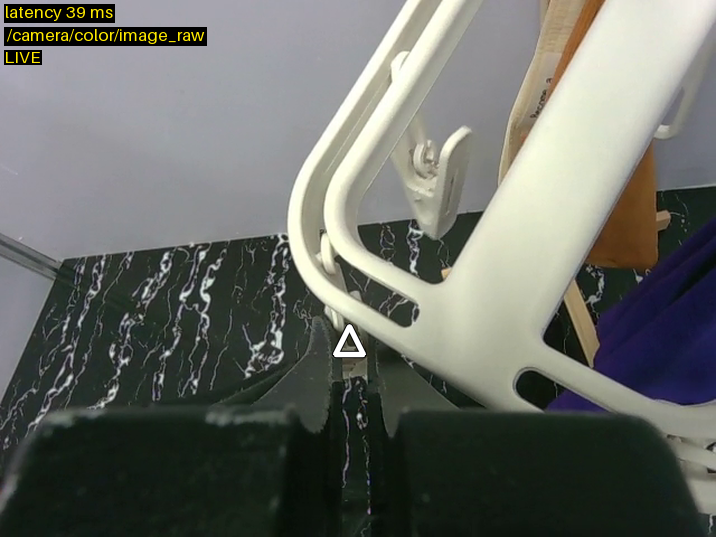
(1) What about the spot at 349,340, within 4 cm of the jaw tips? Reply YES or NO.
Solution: YES
